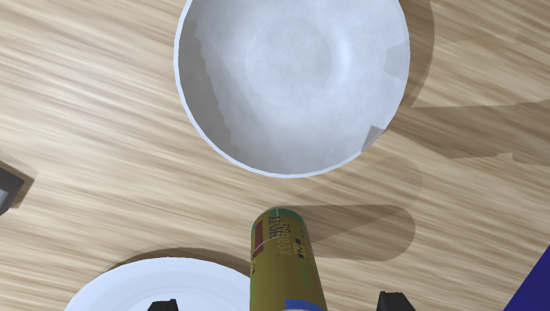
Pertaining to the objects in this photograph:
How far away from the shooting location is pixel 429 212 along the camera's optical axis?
1.115 ft

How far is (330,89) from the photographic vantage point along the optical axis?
0.289 m

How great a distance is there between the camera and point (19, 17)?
0.867 feet

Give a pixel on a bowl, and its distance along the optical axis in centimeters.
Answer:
(291, 74), 28.4 centimeters

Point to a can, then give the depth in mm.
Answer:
[284,272], 239 mm

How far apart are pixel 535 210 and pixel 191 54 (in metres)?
0.357

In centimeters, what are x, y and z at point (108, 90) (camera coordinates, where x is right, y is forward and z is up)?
(-13.4, 28.5, 5.2)

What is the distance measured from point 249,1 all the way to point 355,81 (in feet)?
0.332

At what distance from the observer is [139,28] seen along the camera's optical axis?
10.65 inches

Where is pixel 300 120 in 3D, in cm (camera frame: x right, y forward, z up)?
(2.1, 29.4, 2.9)

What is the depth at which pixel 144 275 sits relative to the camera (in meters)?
0.331

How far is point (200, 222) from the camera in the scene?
33.0cm

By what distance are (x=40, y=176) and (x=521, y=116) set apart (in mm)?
427

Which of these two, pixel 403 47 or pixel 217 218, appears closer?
pixel 403 47

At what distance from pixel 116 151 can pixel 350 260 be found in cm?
24.5

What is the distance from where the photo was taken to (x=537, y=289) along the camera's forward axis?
145.5 cm

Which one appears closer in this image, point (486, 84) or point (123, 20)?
point (123, 20)

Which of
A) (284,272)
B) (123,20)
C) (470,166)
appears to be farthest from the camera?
(470,166)

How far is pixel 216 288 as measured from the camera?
1.129 ft
